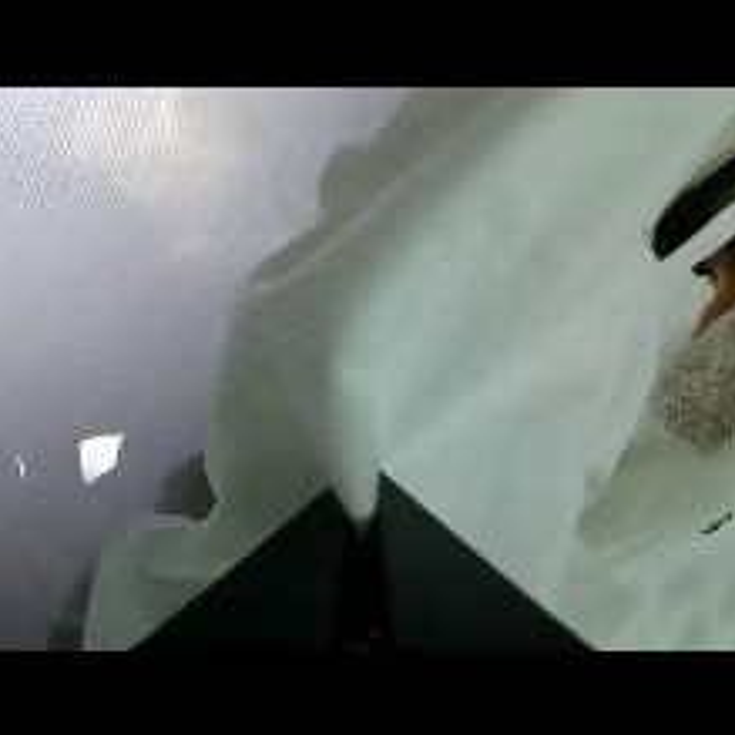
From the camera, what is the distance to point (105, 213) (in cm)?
16.0

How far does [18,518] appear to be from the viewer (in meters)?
0.185

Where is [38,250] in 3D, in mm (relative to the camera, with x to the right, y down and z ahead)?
(-65, -23, 157)

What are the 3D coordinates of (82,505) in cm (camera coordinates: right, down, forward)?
(-6.8, 3.3, 19.0)

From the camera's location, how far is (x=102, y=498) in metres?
0.192

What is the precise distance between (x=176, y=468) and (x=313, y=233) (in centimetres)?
6.7

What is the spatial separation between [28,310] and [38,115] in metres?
0.039

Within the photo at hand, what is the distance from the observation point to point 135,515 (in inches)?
7.79

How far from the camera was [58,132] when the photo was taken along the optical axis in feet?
0.489

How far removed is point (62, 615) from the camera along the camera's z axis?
20.3 cm

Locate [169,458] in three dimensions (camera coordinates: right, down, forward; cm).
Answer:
(-4.8, 2.2, 19.4)

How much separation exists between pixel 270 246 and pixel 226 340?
24 mm

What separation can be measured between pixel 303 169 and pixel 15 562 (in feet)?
0.377

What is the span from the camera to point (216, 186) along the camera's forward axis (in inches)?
6.62

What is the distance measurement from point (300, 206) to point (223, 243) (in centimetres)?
1.9

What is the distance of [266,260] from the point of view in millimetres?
181

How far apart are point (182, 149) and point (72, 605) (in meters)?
0.119

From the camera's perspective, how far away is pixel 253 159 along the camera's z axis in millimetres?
169
